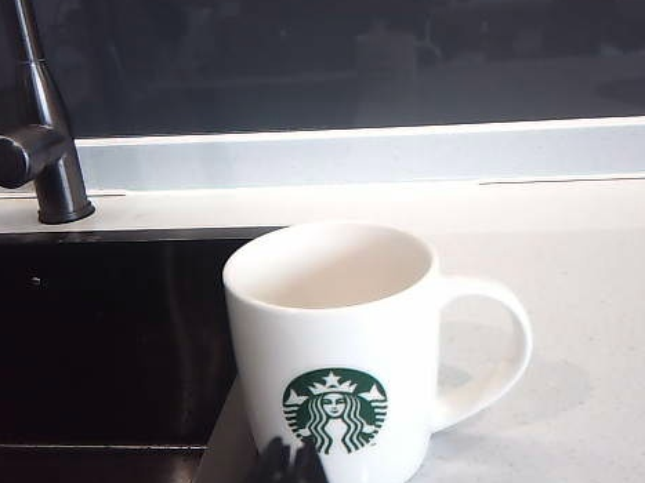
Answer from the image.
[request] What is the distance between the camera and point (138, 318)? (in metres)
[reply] Approximately 0.529 metres.
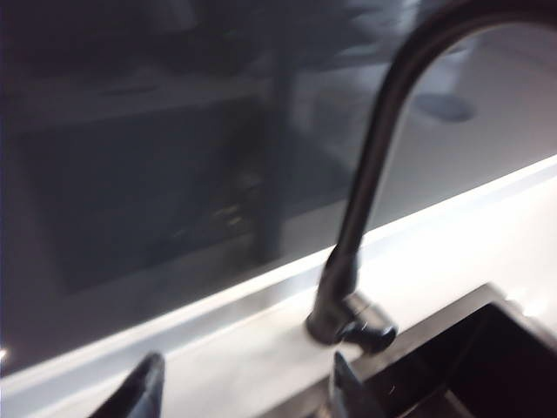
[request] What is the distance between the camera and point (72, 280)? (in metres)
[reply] Approximately 0.319 metres.
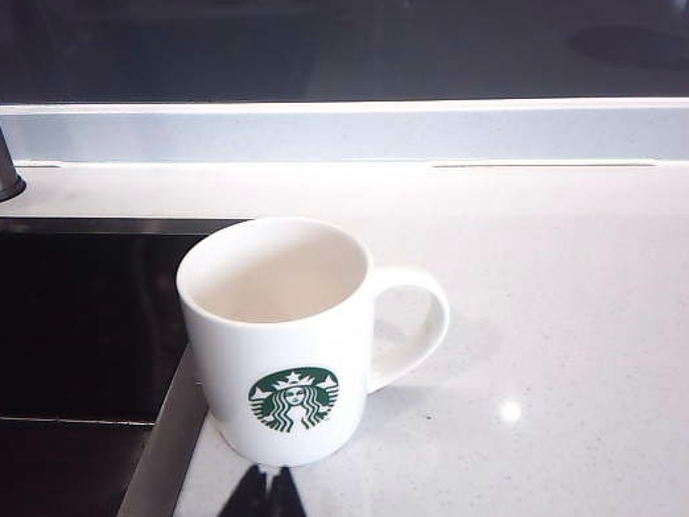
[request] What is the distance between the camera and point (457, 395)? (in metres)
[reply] Approximately 0.316 metres.
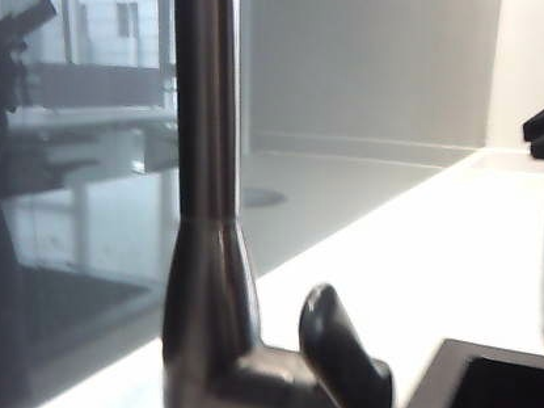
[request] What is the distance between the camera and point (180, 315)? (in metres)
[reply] Approximately 0.227 metres.
